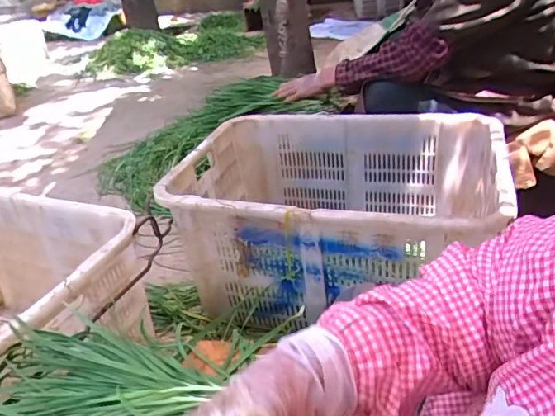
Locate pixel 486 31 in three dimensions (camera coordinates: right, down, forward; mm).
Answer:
(461, -388, 1067)

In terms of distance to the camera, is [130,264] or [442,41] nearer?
[130,264]

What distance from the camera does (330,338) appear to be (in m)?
0.332

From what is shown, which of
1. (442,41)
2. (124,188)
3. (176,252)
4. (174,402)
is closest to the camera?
(174,402)

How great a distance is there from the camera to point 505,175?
0.837 meters

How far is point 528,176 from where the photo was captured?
3.817ft

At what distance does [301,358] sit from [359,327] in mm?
48

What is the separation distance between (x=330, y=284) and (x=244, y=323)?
0.726 feet

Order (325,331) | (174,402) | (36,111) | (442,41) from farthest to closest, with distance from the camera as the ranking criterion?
(36,111)
(442,41)
(174,402)
(325,331)

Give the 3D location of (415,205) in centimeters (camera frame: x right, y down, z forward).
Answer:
(33.9, -0.7, 119.3)

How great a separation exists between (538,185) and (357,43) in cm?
86.2

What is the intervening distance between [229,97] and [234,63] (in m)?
1.427

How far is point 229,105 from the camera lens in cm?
139.2

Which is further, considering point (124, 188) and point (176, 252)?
point (124, 188)

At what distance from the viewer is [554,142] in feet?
3.754

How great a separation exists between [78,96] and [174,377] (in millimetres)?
2249

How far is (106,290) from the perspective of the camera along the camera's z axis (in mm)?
838

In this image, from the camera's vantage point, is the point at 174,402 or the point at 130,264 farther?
the point at 130,264

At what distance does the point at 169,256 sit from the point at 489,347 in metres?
1.083

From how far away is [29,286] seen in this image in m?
1.153

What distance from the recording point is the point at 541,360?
265 millimetres

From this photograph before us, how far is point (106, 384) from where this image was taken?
0.597 m

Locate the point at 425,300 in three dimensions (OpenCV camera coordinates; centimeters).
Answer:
(11.0, 6.9, 36.0)
